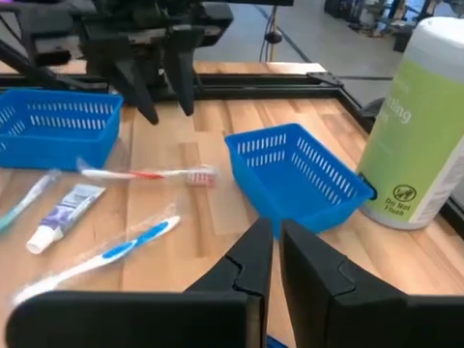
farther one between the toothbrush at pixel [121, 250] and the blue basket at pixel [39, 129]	the blue basket
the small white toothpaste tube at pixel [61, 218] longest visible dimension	9.6 cm
